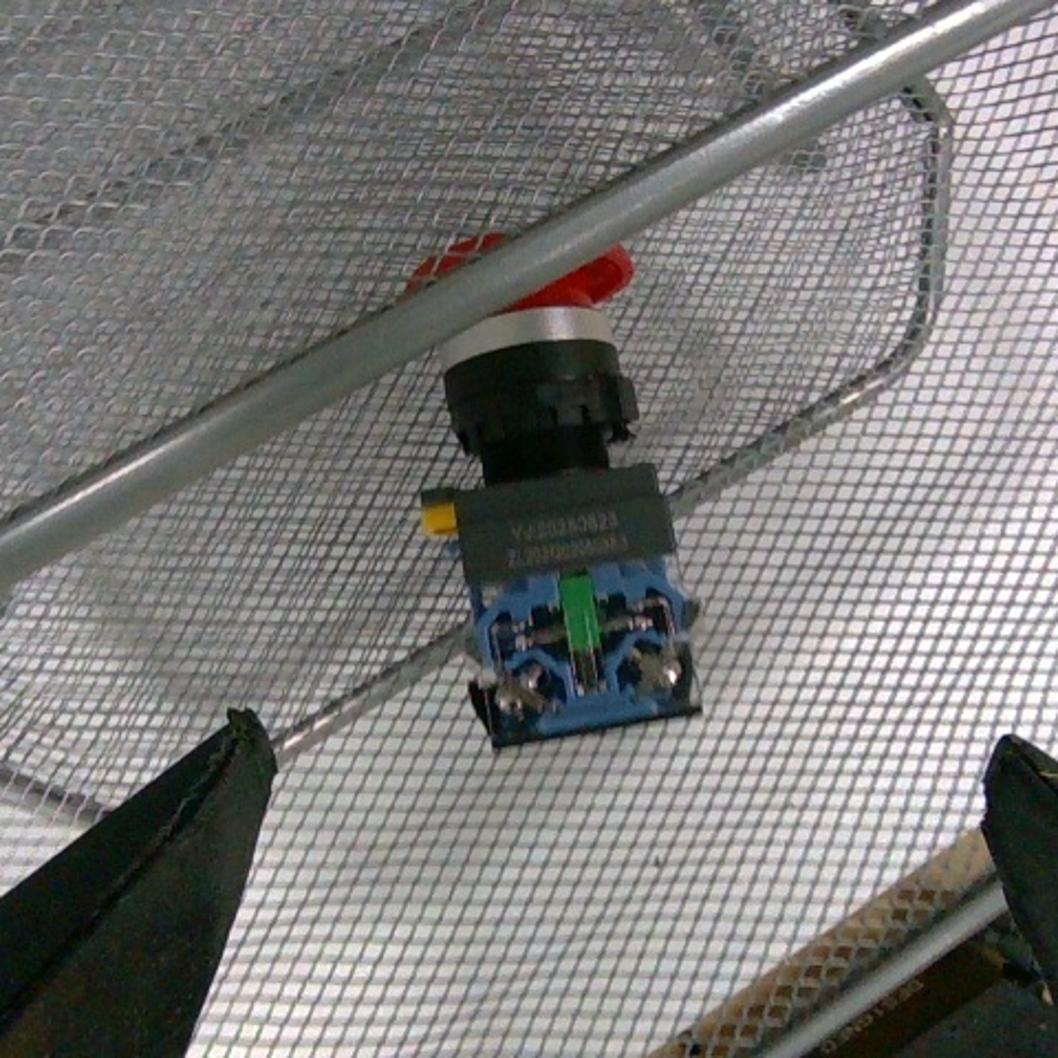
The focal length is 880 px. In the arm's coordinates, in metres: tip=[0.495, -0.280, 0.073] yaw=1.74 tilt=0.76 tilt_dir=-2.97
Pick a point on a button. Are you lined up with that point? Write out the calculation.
Button: pixel (567, 576)
Spot straight below the gripper: (587, 734)
Error right in the image ≈ -0.003 m
Error up in the image ≈ 0.024 m
Image right, in the arm's axes = (cos(yaw), sin(yaw)) = (cos(1.74), sin(1.74)) = (-0.168, 0.986)
Image up, in the arm's axes = (-sin(yaw), cos(yaw)) = (-0.986, -0.168)
Move = error right * image right + error up * image up = -0.003 * (-0.168, 0.986) + 0.024 * (-0.986, -0.168) = (-0.023, -0.007) m
Target = tip + move = (0.495, -0.280) + (-0.023, -0.007) = (0.472, -0.287) m
Distance to move = sqrt((-0.023)^2 + (-0.007)^2) = 0.024 m
Lined up (within 0.02 m)? 0.024 >= 0.02, so no
